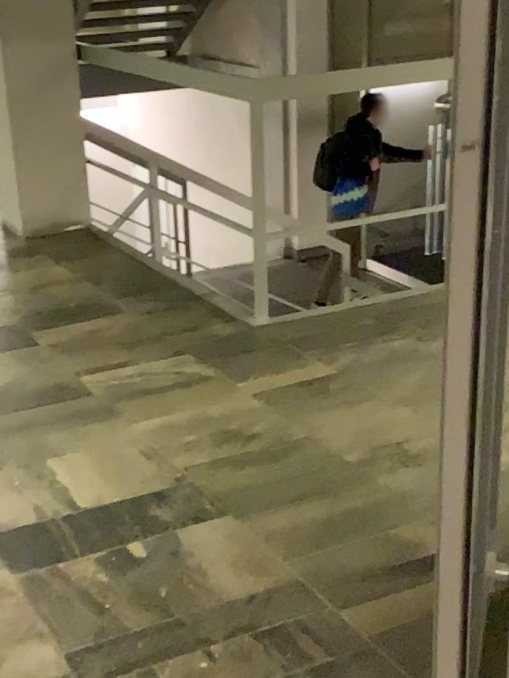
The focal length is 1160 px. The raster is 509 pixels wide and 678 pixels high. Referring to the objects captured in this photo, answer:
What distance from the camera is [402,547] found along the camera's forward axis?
108 inches

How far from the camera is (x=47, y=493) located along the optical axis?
310cm

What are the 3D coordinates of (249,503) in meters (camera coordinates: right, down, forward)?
(-0.01, 0.43, 3.00)

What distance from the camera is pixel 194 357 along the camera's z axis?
4.05 metres

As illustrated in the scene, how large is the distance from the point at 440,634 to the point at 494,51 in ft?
3.01

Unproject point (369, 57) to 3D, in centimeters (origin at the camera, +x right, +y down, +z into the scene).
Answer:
(43, -107, 443)

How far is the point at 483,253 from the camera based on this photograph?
1632mm

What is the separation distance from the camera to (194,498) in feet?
9.98

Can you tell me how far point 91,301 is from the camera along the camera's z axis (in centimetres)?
469

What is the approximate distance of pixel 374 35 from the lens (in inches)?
175

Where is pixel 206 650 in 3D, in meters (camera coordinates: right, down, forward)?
(-0.10, 0.65, 2.38)

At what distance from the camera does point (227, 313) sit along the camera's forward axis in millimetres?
4548

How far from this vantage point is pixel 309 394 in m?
3.68
